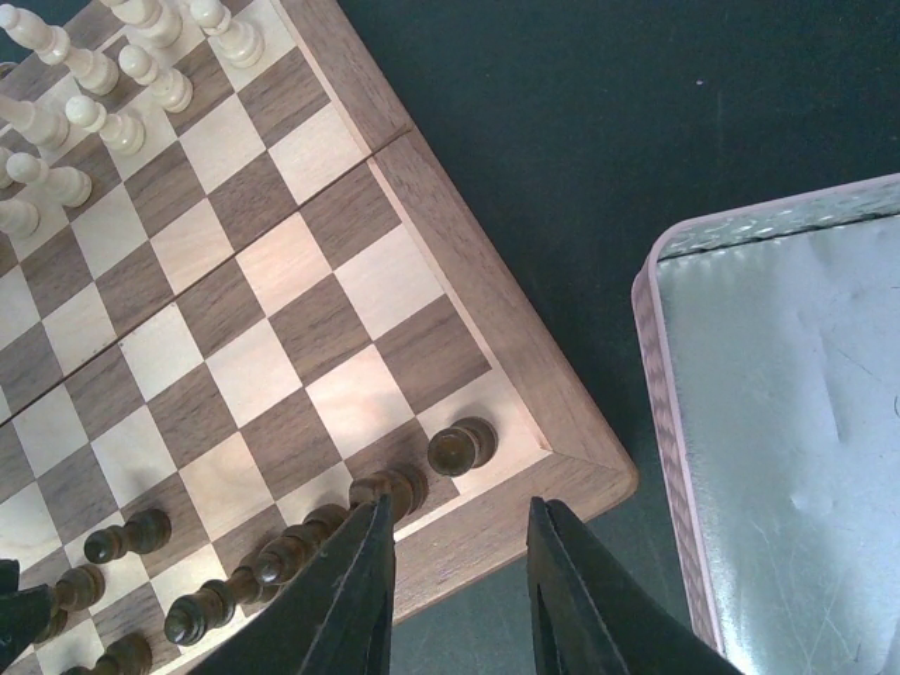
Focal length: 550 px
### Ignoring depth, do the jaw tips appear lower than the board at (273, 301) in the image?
Yes.

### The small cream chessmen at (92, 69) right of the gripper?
No.

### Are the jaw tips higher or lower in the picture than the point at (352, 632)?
Higher.

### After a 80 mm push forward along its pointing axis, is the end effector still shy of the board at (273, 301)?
Yes.

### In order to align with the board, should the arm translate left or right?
Left.

